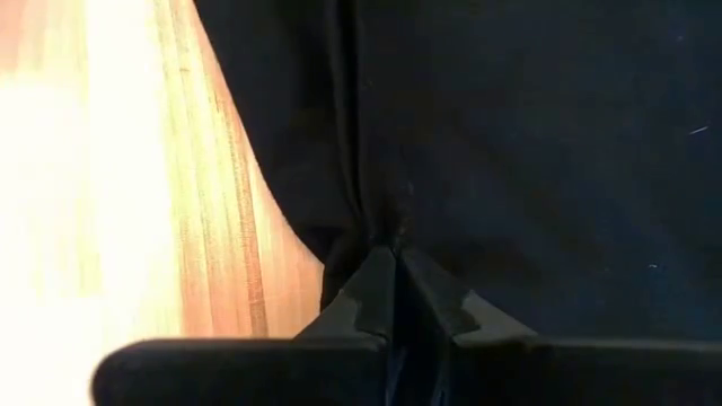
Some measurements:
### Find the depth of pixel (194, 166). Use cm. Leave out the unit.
11.3

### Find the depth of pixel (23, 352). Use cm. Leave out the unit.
10.4

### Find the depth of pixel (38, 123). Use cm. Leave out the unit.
11.0

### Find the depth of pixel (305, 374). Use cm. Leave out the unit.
3.5

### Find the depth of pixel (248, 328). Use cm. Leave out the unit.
11.0

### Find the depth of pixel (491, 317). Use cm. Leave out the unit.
6.3

